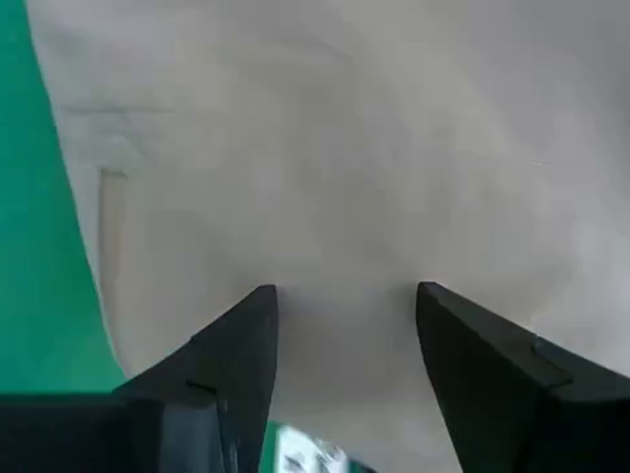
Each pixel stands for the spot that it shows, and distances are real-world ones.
distance pixel (x=512, y=392) to pixel (x=484, y=360)	0.8 cm
pixel (x=509, y=393) camera range	6.6 cm
pixel (x=608, y=411) camera depth	4.9 cm
distance from camera to pixel (x=257, y=407)	8.3 cm
further back: pixel (x=45, y=440) or pixel (x=484, y=360)	pixel (x=484, y=360)
